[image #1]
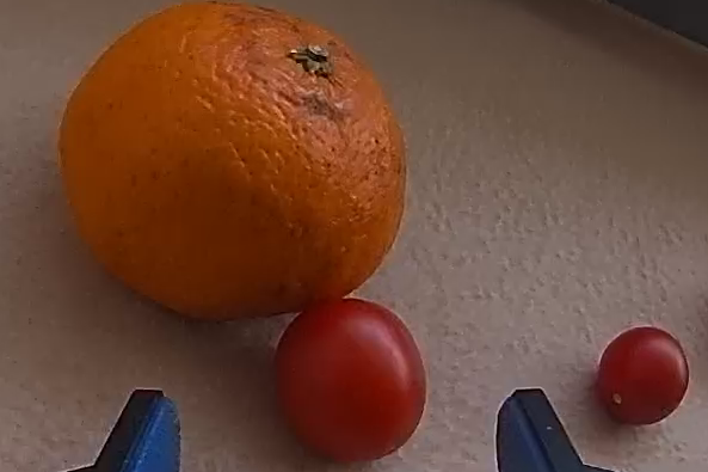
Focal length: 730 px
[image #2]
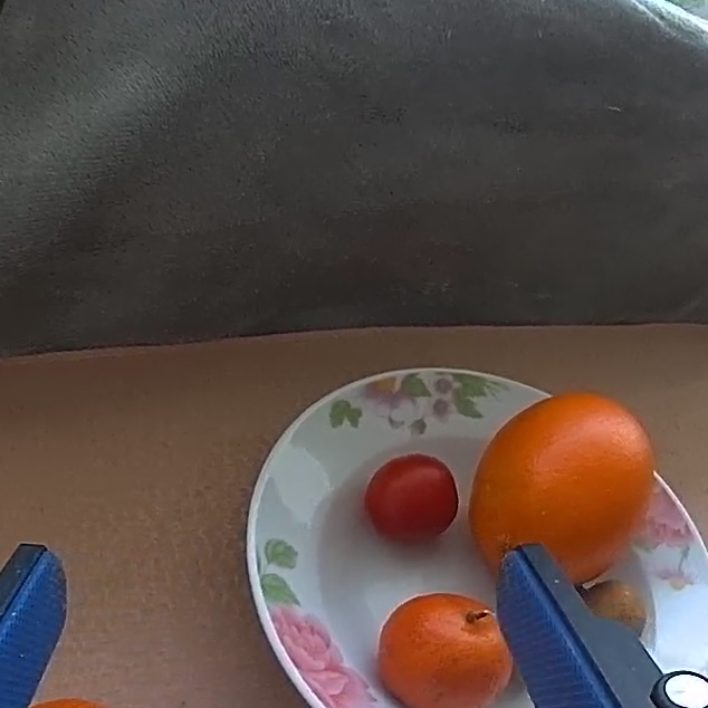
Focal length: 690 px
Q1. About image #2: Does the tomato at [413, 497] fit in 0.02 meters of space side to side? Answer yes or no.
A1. No

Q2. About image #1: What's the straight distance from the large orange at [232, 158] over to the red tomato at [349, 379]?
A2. ~0.046 meters

